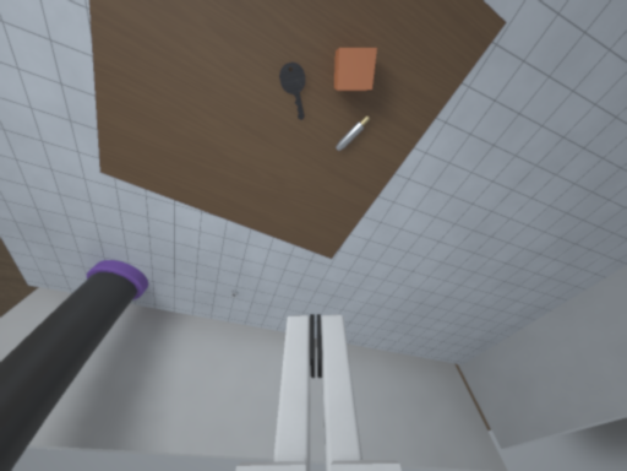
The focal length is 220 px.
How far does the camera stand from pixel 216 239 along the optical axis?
364mm

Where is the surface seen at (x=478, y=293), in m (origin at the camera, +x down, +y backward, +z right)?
(0.120, -0.456, 0.340)

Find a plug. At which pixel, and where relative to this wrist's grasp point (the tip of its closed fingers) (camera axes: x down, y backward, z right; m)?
(352, 134), offset (-0.169, -0.140, 0.044)

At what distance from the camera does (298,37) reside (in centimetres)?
21.8

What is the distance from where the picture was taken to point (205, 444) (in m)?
0.370

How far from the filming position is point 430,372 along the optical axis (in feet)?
2.090

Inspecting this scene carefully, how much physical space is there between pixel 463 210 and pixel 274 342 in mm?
488

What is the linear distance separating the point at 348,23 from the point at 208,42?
0.138m

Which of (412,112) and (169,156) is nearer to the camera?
(412,112)

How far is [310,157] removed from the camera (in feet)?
0.941

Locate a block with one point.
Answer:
(354, 68)

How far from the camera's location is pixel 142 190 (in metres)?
0.311

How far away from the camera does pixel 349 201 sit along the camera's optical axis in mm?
326

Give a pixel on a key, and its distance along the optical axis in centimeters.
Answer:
[294,84], 23.7 centimeters

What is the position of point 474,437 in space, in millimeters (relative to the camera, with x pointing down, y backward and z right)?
(491, -538, 392)

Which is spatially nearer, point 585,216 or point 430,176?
point 430,176

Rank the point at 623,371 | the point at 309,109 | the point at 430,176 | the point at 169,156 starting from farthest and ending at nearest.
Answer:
the point at 623,371 > the point at 430,176 > the point at 169,156 > the point at 309,109

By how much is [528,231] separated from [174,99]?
54.1cm

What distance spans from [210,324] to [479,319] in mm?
629

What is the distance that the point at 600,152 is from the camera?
0.289 metres
